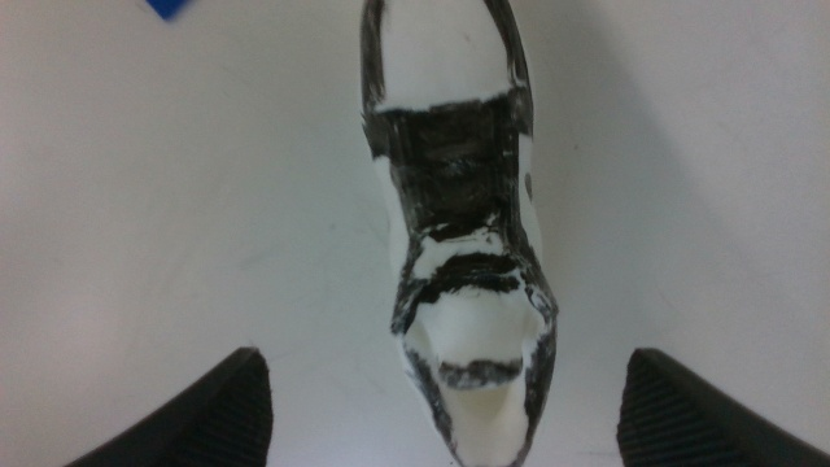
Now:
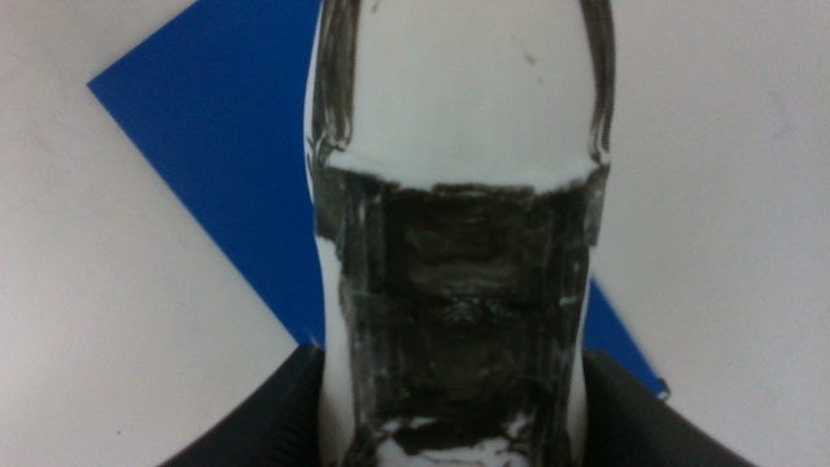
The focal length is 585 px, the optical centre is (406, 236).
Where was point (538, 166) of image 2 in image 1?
moved
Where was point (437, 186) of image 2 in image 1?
moved
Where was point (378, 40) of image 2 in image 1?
moved
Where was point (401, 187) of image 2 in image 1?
moved
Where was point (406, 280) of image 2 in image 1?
moved
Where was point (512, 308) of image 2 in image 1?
moved
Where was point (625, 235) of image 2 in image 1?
out of view
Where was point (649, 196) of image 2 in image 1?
out of view
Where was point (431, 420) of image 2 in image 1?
moved
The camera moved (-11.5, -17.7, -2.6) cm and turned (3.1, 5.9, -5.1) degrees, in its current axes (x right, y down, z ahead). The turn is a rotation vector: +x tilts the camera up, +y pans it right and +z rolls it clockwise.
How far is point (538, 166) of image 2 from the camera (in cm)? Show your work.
Same point in image 1: it moved, so can't triangulate
Estimated depth ≈ 8.0 cm
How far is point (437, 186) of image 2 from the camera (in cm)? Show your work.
Same point in image 1: it moved, so can't triangulate
Estimated depth ≈ 7.8 cm
